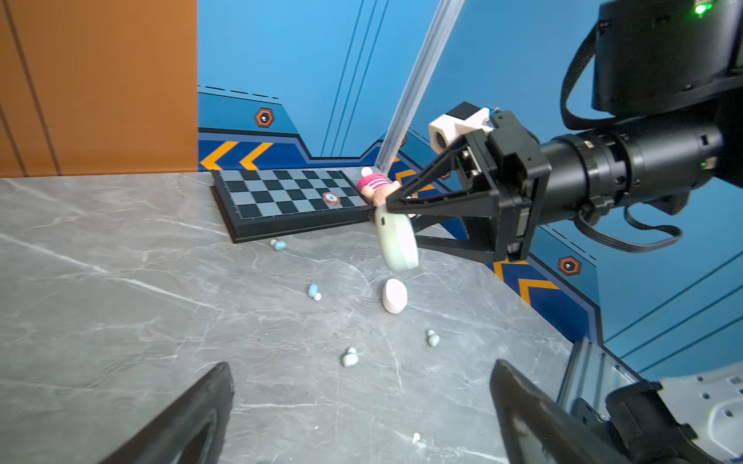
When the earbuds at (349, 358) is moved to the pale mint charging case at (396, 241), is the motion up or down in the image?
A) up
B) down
A) up
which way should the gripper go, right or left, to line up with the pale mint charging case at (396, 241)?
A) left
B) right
B) right
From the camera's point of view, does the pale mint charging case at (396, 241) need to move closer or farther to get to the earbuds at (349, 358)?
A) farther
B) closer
A) farther
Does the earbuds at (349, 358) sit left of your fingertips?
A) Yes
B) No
A) Yes
